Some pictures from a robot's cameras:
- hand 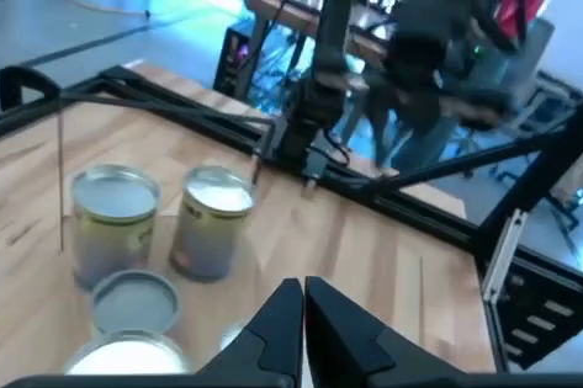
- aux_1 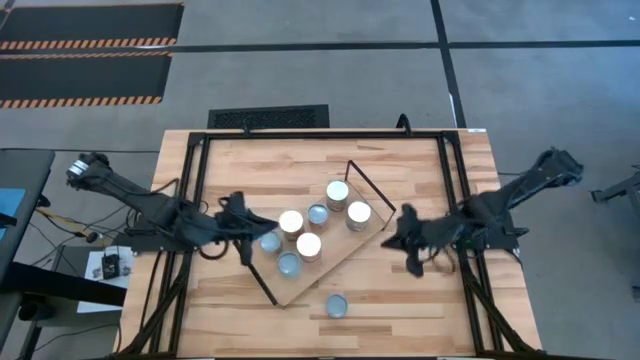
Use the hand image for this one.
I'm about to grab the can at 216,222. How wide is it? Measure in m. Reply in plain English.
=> Around 0.057 m across.
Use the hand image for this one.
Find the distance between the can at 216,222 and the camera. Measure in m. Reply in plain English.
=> 0.349 m from the camera.
